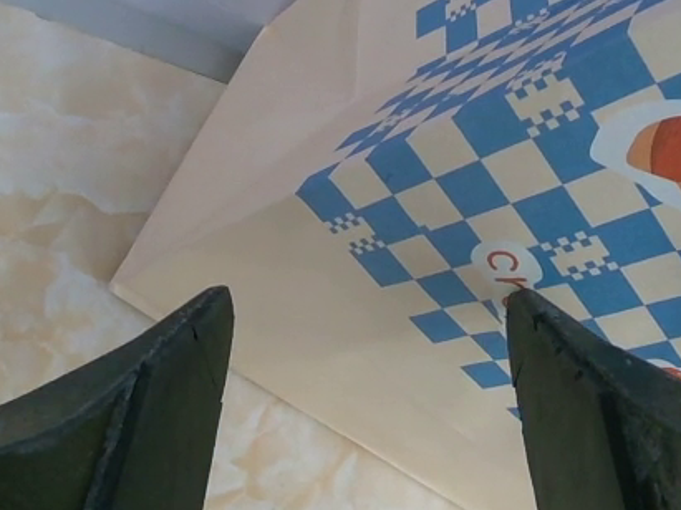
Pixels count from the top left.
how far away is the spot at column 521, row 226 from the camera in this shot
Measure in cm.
14.9 centimetres.
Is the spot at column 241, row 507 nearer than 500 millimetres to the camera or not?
Yes.
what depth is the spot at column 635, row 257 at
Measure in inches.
5.5 inches.
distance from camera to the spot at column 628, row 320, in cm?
15.1 centimetres.
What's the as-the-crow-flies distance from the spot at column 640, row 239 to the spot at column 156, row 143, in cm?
18.1 centimetres.
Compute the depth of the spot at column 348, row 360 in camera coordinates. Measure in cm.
22.4 centimetres.
